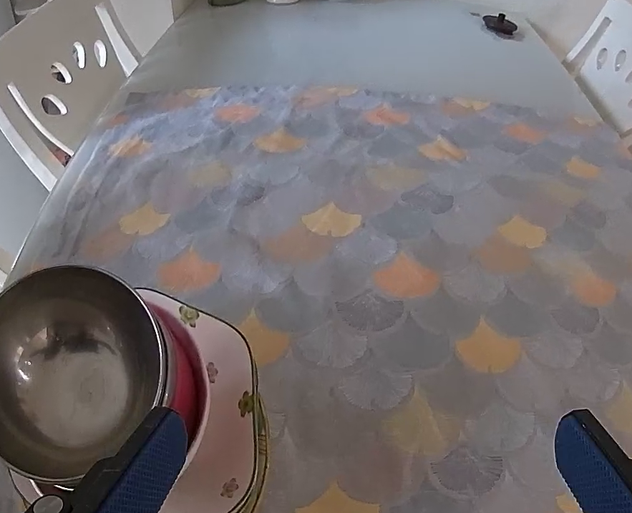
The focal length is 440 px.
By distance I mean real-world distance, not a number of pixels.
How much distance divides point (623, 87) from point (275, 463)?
2.797 feet

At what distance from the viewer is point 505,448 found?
0.920 feet

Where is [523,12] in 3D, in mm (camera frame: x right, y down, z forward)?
(492, -620, 889)

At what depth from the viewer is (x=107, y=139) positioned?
1.724 feet

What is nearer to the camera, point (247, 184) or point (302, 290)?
point (302, 290)

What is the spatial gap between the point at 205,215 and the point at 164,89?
0.975 ft

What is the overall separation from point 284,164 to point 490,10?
0.769 meters

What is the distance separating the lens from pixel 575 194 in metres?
0.458

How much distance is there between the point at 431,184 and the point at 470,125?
153 mm

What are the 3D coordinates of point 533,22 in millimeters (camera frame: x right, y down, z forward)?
(526, -605, 903)

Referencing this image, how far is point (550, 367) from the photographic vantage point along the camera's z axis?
321 millimetres

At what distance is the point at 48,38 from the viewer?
1.756ft

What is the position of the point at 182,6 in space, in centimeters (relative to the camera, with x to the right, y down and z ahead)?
(-29.9, -53.9, 81.2)

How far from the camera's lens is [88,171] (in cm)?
48.2

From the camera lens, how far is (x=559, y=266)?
388 millimetres

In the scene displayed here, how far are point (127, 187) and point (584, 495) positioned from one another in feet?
1.598

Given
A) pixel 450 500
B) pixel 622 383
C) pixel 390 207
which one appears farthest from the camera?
pixel 390 207

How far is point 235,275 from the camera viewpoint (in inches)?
15.02

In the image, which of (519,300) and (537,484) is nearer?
(537,484)

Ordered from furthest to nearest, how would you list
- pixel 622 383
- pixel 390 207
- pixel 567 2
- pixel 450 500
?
pixel 567 2, pixel 390 207, pixel 622 383, pixel 450 500

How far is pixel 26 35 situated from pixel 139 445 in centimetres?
66.5

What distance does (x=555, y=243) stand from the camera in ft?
1.333

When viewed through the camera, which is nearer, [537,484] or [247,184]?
[537,484]
